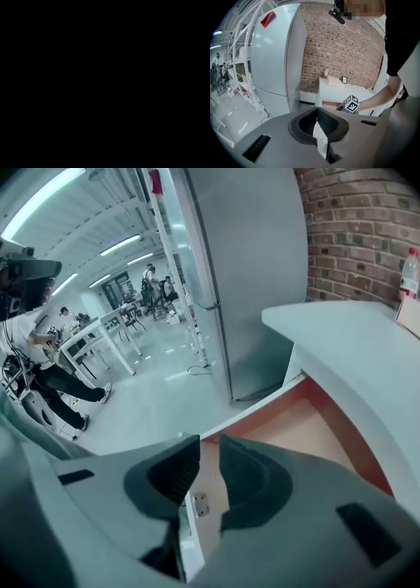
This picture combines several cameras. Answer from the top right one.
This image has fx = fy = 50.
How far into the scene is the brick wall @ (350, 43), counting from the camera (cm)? ~70.0 cm
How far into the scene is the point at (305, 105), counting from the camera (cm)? ~119.3 cm
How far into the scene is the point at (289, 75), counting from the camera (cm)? ~44.6 cm
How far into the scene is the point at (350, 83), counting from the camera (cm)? ~105.0 cm
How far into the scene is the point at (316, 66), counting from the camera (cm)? ~91.4 cm
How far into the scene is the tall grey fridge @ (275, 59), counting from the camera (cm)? ~28.8 cm
